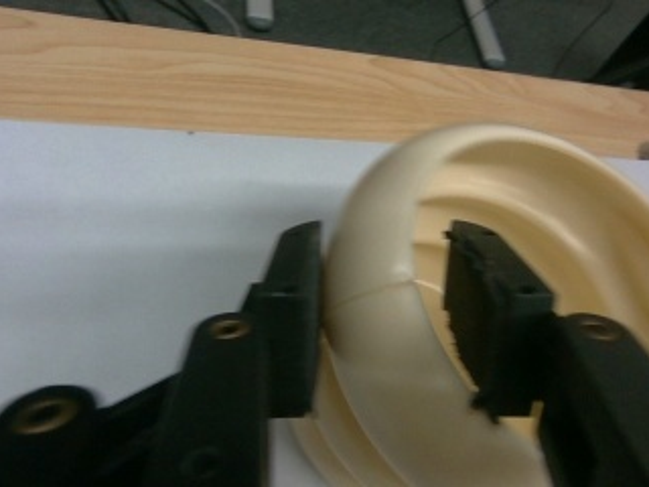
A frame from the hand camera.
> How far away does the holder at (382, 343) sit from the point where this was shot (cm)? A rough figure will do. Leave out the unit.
7
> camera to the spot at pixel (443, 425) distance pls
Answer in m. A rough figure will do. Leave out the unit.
0.07
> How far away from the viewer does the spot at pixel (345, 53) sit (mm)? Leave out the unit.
299
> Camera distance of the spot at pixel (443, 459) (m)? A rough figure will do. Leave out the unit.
0.07
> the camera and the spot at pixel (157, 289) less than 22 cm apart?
yes
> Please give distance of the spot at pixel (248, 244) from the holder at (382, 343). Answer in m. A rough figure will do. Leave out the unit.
0.12
